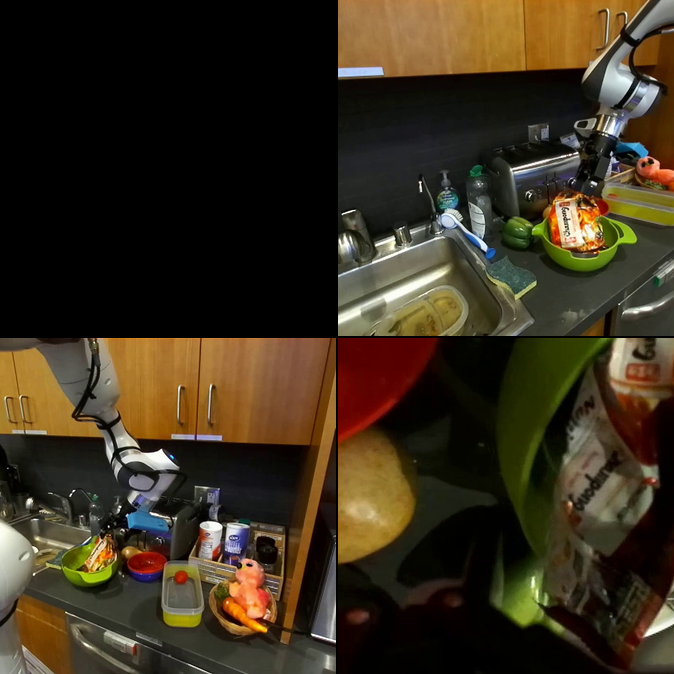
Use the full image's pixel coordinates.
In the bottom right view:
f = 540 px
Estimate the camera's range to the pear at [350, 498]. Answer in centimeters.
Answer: 22.6 centimeters
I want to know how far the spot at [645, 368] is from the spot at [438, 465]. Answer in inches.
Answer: 6.6 inches
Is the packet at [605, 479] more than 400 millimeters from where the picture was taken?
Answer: no
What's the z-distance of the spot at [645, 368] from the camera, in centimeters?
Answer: 16.0 centimeters
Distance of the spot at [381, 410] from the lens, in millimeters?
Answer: 202 millimeters
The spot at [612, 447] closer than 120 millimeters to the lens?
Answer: no
